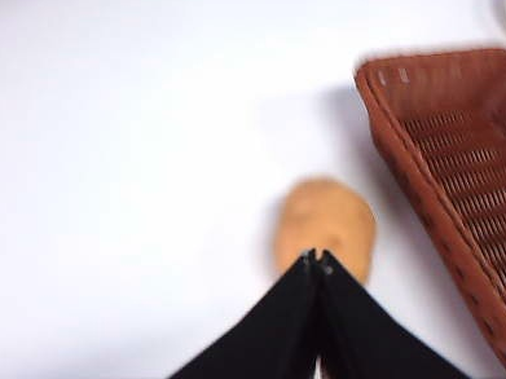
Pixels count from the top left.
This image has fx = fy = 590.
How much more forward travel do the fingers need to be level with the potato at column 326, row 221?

About 20.1 centimeters.

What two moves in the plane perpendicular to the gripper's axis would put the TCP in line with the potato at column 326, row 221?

0.6 centimeters right, 9.1 centimeters down.

